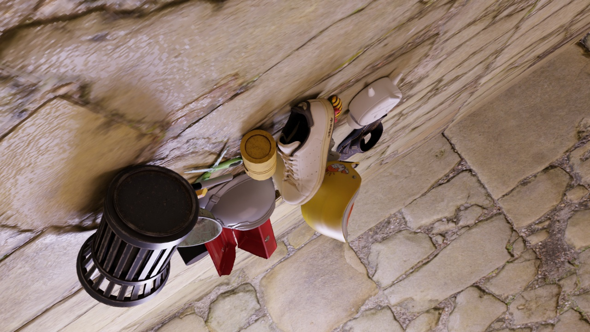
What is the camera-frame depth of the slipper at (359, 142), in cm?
132.5
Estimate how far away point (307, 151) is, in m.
0.82
